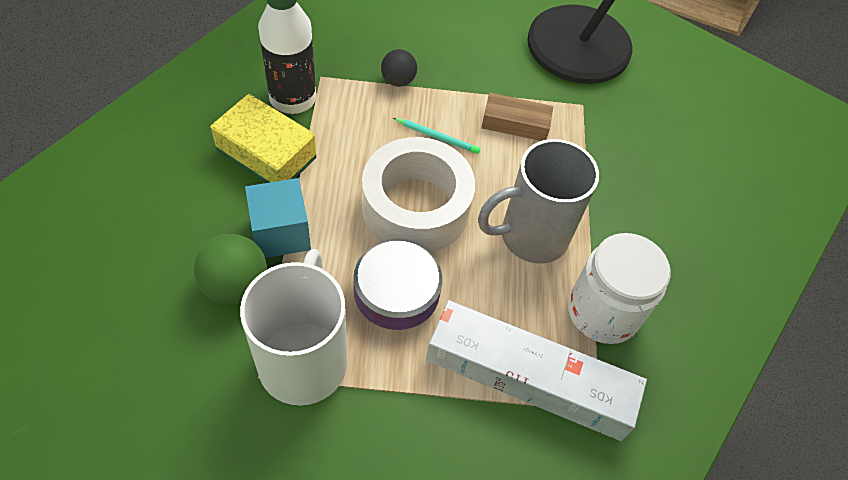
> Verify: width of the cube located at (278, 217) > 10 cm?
No
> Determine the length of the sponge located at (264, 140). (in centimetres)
10.1
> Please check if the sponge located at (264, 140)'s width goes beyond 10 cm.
No
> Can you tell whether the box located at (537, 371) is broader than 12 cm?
No
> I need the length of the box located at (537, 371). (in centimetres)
19.0
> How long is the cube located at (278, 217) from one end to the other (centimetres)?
7.2
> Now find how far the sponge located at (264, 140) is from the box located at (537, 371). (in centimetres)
36.4
